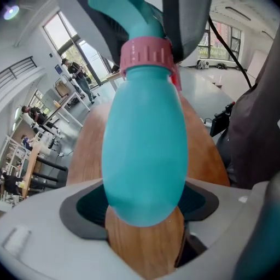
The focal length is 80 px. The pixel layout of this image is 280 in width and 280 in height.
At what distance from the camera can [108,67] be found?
2724 millimetres

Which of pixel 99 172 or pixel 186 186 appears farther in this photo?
pixel 99 172

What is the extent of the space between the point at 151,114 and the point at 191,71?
361.9 centimetres

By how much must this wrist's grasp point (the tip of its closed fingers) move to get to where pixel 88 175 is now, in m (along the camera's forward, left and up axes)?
(0.162, 0.205, -0.086)

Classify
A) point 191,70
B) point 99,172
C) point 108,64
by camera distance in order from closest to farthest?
point 99,172 < point 191,70 < point 108,64

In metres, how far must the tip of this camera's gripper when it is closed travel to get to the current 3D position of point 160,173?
0.065

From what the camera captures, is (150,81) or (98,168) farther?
(98,168)

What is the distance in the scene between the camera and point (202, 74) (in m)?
1.928

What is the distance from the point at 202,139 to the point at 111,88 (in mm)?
3387

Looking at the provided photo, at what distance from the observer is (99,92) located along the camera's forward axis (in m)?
2.957

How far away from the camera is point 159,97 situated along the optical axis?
5.2cm

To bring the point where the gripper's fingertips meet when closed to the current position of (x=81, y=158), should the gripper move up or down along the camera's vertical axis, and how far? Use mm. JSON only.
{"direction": "down", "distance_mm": 34}

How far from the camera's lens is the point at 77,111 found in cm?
272.4

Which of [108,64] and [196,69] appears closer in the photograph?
[196,69]

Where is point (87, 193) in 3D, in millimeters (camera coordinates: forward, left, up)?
(48, 38, -38)

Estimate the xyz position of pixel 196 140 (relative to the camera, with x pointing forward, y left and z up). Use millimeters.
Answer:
(231, -177, -2)

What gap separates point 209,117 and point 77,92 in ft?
16.042

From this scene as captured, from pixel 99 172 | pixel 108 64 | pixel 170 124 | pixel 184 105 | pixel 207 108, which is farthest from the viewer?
pixel 108 64

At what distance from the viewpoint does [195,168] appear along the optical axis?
196mm

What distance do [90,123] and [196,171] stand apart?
54.7 cm

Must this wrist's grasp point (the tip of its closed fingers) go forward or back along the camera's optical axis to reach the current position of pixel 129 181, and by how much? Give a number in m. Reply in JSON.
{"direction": "back", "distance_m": 0.057}

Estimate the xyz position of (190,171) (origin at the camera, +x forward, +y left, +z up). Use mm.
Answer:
(195, -135, -88)

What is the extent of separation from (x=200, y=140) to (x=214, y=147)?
4.9 cm

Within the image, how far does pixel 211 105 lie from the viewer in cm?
118.7

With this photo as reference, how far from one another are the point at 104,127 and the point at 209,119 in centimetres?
148.8

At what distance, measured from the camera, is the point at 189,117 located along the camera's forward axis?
0.280 meters

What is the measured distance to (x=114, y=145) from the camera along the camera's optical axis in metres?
0.056
